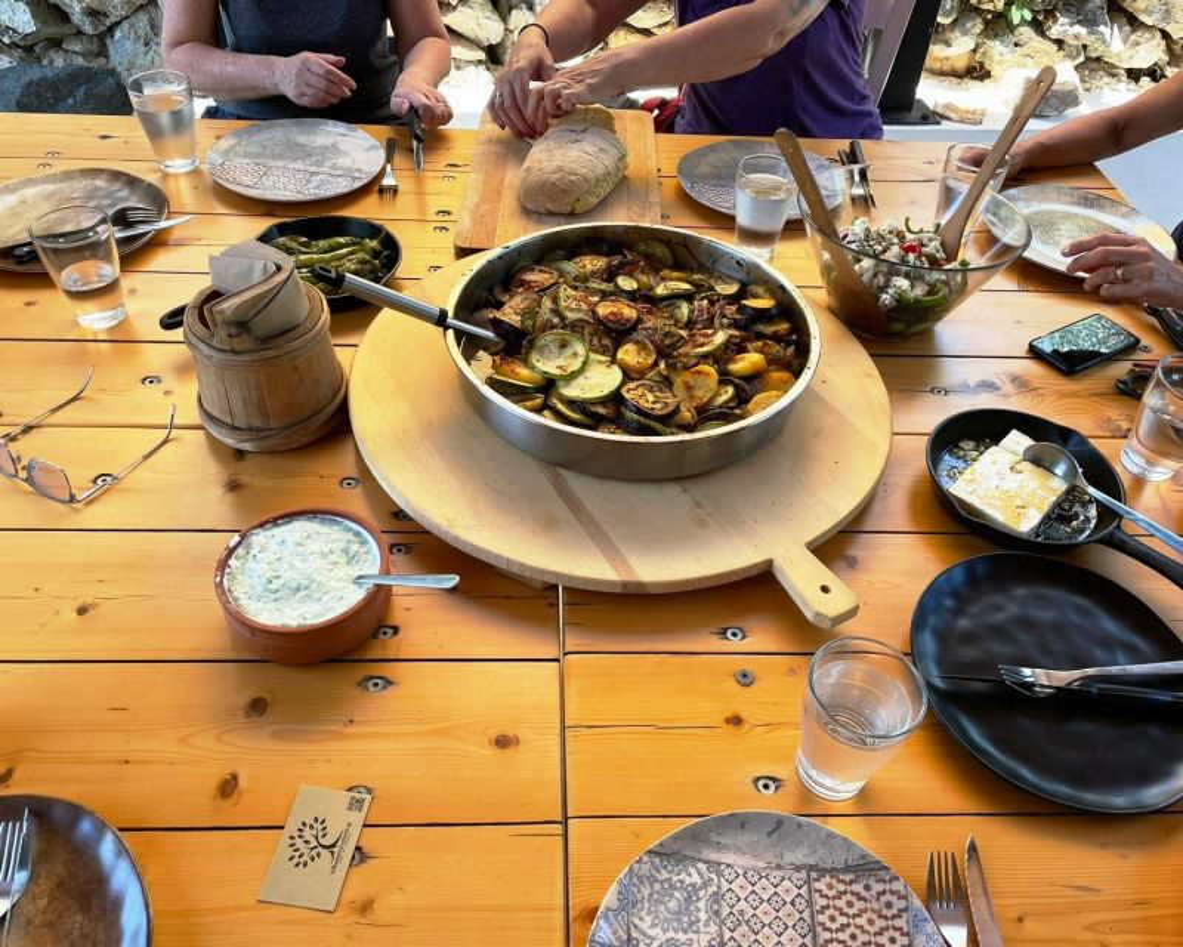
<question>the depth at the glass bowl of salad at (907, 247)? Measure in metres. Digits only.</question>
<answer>1.267</answer>
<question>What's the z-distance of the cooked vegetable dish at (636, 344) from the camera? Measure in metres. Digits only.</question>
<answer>1.135</answer>
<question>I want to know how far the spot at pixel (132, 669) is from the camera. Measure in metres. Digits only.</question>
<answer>0.935</answer>
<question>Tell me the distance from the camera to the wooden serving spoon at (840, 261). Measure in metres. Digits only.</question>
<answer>1.227</answer>
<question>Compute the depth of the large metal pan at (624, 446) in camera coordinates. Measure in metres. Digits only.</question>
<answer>1.017</answer>
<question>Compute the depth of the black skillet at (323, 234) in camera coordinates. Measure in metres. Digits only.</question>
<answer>1.347</answer>
